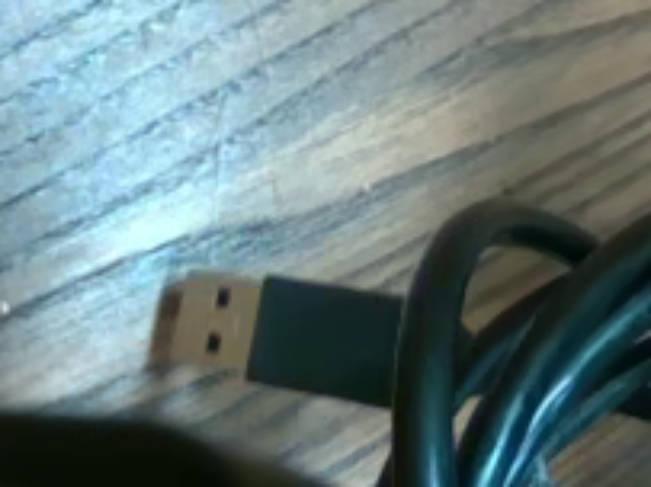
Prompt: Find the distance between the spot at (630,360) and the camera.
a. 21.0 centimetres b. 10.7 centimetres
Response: b

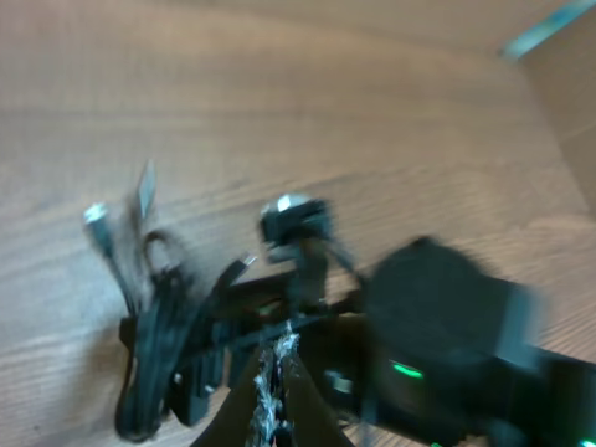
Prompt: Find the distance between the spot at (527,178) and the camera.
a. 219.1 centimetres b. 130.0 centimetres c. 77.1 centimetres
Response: c

